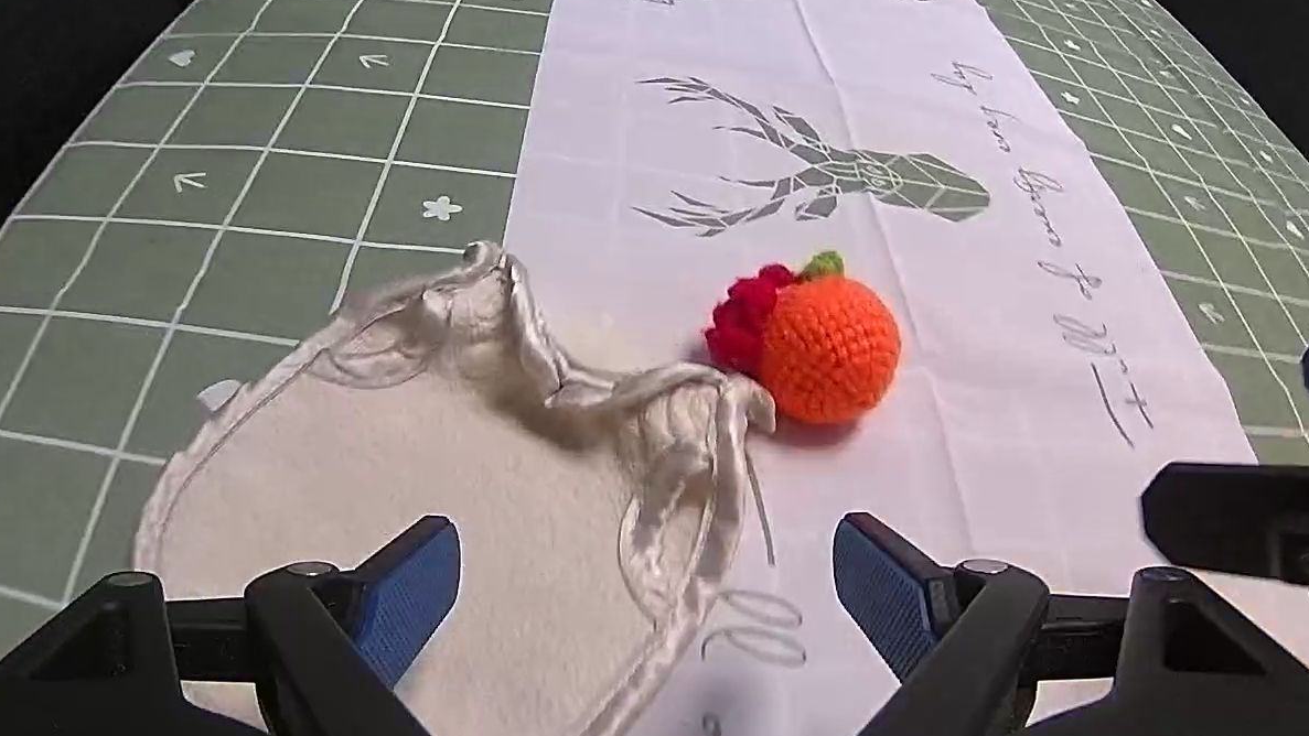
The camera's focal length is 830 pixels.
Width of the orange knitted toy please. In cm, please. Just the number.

5.2

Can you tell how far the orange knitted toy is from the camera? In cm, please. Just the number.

21.9

